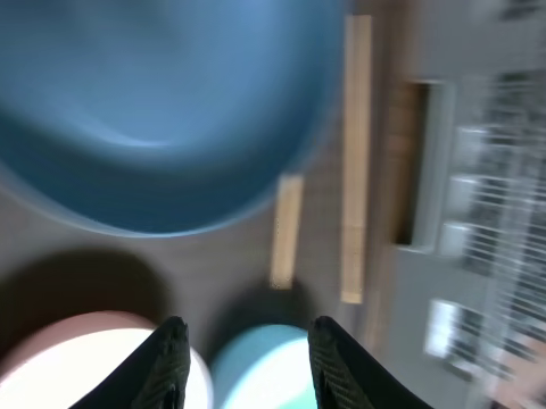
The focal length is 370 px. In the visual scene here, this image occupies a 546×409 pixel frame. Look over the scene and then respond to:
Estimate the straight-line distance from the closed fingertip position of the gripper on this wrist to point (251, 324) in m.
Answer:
0.20

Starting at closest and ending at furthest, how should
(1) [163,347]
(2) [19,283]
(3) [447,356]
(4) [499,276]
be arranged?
1. (1) [163,347]
2. (2) [19,283]
3. (4) [499,276]
4. (3) [447,356]

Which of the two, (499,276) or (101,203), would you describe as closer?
(101,203)

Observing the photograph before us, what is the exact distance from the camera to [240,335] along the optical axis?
0.923ft

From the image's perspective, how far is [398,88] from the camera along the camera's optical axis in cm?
32.5

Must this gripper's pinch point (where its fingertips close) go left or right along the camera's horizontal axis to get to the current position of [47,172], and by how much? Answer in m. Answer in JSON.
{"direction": "left", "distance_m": 0.094}

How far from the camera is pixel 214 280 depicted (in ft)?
0.85

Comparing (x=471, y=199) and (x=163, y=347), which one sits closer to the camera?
(x=163, y=347)

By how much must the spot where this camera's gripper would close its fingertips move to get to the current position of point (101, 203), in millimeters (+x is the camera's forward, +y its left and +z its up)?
(78, 75, 34)

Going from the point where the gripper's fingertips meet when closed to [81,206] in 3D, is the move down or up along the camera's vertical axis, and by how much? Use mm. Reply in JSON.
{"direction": "up", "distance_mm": 33}

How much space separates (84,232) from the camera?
203 millimetres

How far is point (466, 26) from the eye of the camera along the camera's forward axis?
293 mm

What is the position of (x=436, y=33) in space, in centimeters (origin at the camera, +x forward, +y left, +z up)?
(31.3, -13.4, 14.1)

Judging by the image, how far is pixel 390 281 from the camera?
37.1 centimetres

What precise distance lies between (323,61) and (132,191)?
0.441 feet

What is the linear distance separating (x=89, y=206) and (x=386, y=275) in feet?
0.94

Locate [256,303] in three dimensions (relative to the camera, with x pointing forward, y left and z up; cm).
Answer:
(28.5, 1.3, -7.7)

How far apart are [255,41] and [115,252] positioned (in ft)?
0.52

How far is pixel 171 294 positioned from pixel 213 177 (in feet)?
0.28

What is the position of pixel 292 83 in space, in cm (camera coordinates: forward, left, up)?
(23.4, -1.2, 7.6)

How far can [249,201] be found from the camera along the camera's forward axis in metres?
0.21

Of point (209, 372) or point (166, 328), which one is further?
point (209, 372)

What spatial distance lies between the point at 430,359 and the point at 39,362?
320 mm

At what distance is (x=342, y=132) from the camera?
29.9 cm

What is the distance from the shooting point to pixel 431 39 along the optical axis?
0.32 meters

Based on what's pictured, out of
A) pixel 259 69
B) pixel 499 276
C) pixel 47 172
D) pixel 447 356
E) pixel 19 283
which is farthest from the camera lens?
pixel 447 356

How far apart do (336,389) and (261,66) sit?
214mm
